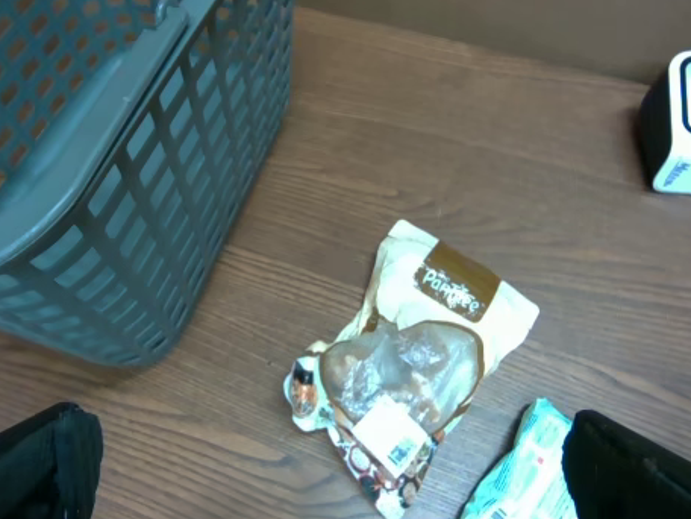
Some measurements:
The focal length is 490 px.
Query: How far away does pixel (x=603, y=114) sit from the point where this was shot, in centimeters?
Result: 58.4 centimeters
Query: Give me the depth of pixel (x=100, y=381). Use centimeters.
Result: 42.5 centimeters
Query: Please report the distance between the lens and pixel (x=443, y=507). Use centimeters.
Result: 38.6 centimeters
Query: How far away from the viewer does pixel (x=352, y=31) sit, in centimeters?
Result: 65.1 centimeters
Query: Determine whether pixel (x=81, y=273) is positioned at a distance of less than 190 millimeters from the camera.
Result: No
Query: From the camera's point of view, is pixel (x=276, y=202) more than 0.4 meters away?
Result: Yes
